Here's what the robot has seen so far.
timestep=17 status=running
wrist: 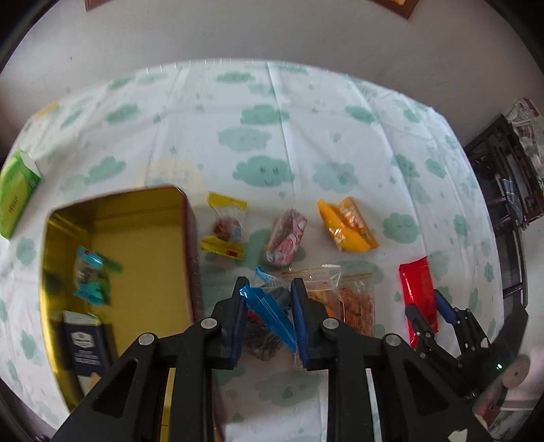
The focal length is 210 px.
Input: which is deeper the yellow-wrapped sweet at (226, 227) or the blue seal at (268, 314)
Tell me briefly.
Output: That's the yellow-wrapped sweet.
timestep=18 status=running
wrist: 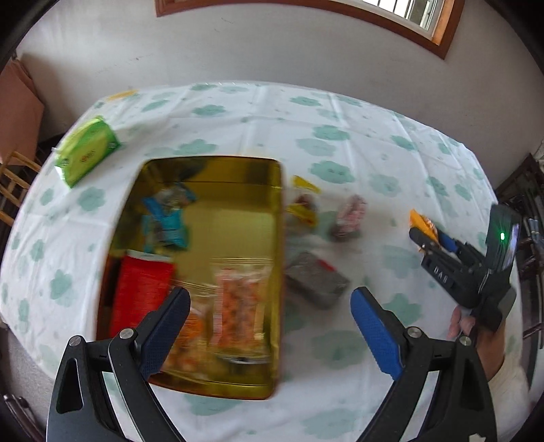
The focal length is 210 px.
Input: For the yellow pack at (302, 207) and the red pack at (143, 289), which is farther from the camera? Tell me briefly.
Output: The yellow pack is further.
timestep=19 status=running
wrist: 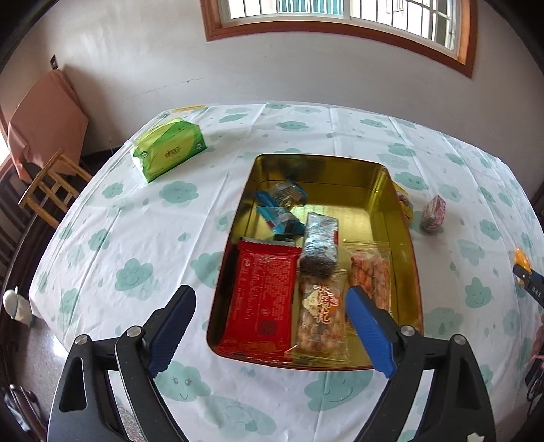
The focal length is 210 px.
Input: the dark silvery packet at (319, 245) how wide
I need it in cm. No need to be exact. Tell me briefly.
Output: Something like 3 cm.
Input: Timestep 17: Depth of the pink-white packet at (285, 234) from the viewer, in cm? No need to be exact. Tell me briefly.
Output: 18 cm or so.
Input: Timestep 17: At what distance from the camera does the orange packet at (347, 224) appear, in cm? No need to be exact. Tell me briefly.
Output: About 19 cm from the camera.
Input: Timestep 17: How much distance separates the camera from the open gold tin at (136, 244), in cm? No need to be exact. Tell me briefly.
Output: The depth is 19 cm.
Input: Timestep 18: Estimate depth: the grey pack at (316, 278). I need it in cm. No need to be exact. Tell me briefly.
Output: 19 cm.
